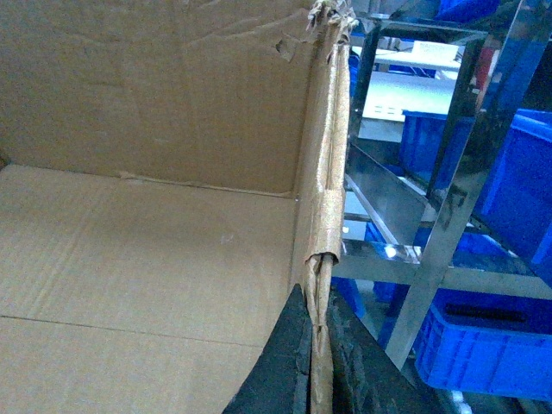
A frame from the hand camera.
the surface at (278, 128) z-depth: 26.2 cm
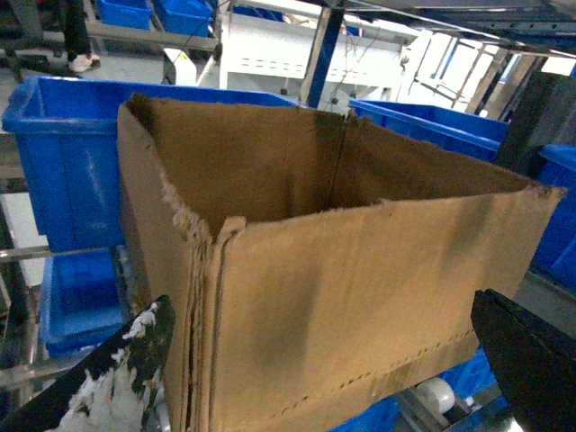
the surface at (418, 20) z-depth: 82.3 cm
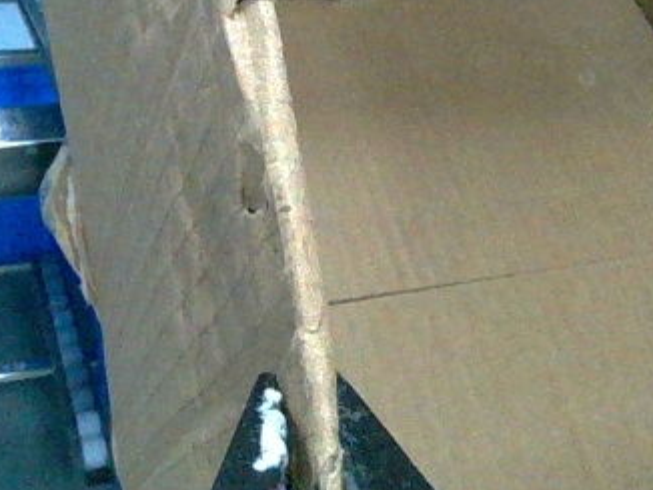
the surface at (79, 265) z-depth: 23.9 cm
